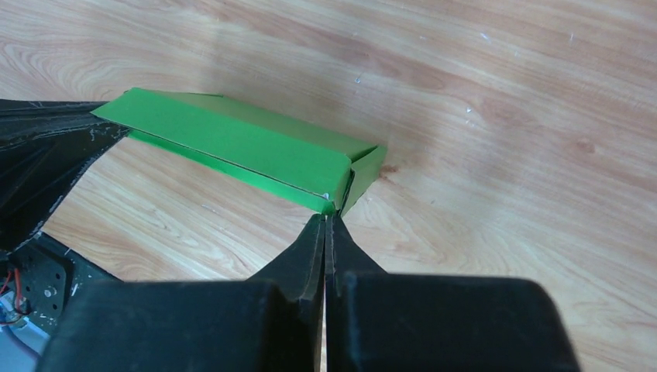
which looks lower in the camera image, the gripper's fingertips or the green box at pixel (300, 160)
the gripper's fingertips
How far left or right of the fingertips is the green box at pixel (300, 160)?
0.4cm left
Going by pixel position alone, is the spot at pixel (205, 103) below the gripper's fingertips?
no
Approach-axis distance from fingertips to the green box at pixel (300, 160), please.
1.2cm
